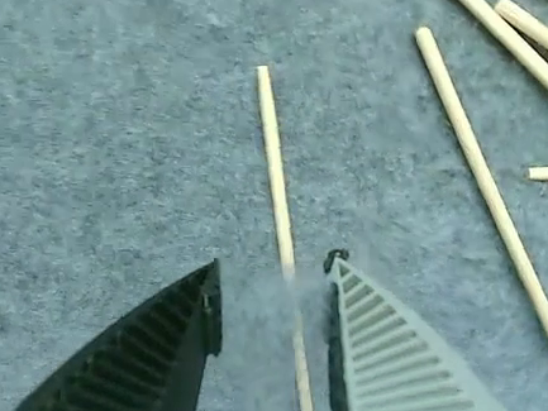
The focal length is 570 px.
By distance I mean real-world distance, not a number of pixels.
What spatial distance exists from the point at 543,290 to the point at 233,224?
5.02 inches

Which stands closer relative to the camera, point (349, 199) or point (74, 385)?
point (74, 385)

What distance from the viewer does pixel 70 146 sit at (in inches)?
9.34

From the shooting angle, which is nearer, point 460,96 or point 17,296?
point 460,96

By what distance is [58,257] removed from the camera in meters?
0.256

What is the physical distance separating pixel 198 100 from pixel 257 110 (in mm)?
24

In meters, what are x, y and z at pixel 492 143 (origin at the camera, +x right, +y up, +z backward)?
(0.082, 0.023, -0.217)

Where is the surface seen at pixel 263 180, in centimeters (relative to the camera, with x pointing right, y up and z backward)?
(-0.4, 1.0, -23.2)

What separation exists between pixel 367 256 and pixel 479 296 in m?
0.048

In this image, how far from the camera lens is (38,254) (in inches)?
10.11

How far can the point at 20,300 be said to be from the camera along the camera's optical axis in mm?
266

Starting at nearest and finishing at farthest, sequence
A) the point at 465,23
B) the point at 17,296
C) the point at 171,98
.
the point at 465,23
the point at 171,98
the point at 17,296

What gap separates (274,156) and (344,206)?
0.035 meters

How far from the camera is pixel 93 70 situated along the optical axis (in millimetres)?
225

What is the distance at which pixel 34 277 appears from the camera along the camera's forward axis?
26.1 centimetres

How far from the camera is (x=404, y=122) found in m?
0.218

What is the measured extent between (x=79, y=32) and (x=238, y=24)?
64mm

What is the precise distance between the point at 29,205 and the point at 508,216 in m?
0.199

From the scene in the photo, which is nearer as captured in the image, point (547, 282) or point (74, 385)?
point (74, 385)

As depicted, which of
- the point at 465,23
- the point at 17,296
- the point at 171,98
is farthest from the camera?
the point at 17,296

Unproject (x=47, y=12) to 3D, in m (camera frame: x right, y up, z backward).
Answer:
(-0.089, 0.076, -0.220)

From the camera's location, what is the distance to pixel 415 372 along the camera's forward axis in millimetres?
95

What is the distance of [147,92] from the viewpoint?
22.6cm
